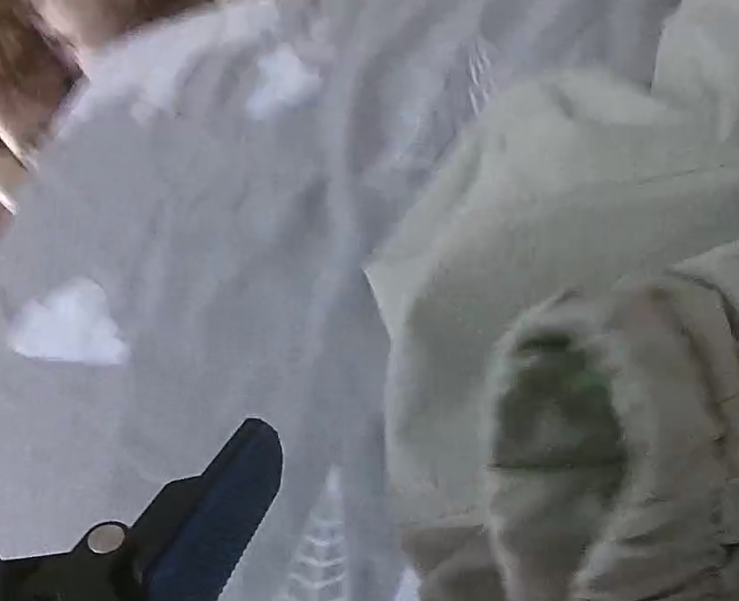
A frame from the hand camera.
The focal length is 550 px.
* **the grey printed sheet at (185, 196) camera depth (cm):** 21.2
* **3D dist the spot at (92, 242) to the grey printed sheet at (185, 196) (cm):** 5.1
* **distance camera to the spot at (347, 388) (cm):** 15.1
* **closer to camera (the spot at (80, 526) vs the spot at (331, 55)):** spot at (80, 526)
* **closer one (the spot at (399, 583), the spot at (432, 177)):** spot at (399, 583)
* **Euclidean the spot at (399, 583)–the spot at (192, 270) (cm):** 12.4
* **the spot at (92, 242) distance from viewpoint (cm):** 22.0
* **distance camera to the spot at (192, 270) (cm):** 19.1
